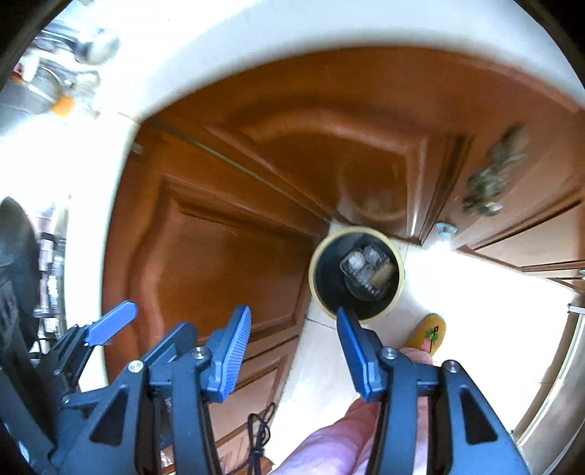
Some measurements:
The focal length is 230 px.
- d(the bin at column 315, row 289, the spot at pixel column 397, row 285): 214 millimeters.
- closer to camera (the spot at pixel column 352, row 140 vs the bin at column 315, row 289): The spot at pixel column 352, row 140.
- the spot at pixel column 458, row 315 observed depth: 569 millimeters.
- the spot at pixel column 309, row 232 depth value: 669 millimeters.
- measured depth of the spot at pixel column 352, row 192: 345 millimeters.
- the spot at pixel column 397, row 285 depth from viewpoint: 516 millimeters.
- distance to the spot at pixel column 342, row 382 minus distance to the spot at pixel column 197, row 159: 447 millimeters.
